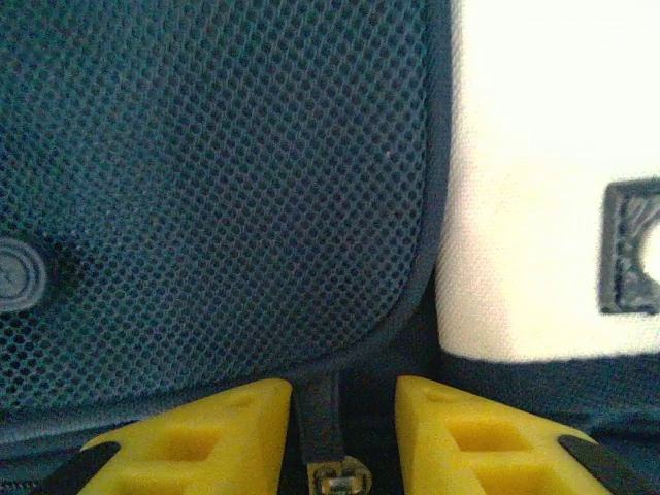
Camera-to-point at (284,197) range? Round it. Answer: 0.08 m.
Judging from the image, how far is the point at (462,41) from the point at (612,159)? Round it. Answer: 0.04 m.
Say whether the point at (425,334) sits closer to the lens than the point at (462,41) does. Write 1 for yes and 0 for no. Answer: 0
